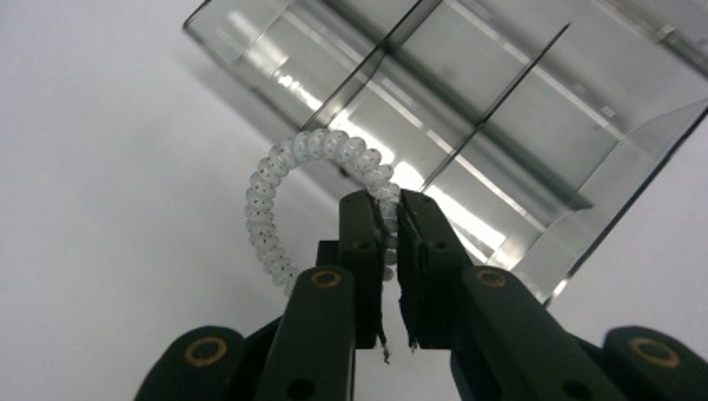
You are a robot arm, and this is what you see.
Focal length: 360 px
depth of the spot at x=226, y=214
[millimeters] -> About 186mm.
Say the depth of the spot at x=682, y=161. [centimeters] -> Close to 18.1cm.
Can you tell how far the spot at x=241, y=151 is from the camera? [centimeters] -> 18.8cm from the camera.
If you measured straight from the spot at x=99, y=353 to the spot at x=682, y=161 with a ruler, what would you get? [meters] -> About 0.309m.
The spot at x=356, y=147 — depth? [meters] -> The spot at x=356, y=147 sits about 0.107m away.
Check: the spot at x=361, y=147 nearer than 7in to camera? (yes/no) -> Yes.
